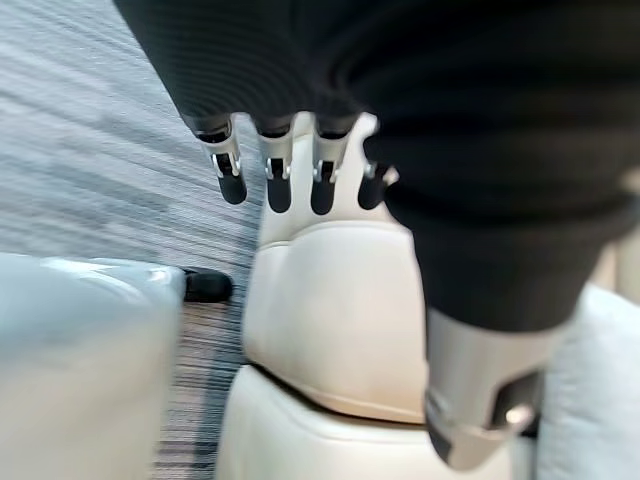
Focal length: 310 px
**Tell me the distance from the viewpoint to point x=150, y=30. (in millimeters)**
61 millimeters

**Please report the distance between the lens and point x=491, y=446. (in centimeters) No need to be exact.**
8 centimeters

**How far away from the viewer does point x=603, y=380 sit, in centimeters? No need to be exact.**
37 centimeters

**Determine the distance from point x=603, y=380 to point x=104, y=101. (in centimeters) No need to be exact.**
86 centimeters

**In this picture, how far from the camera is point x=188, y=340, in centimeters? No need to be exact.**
59 centimeters

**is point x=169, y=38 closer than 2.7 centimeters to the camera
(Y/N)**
N

